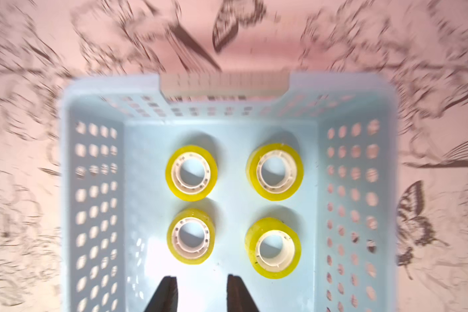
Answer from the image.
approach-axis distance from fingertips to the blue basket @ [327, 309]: 6 cm
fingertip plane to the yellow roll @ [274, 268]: 8 cm
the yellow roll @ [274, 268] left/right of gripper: right
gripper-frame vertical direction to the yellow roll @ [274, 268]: down
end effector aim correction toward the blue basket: 11 cm right, 11 cm down
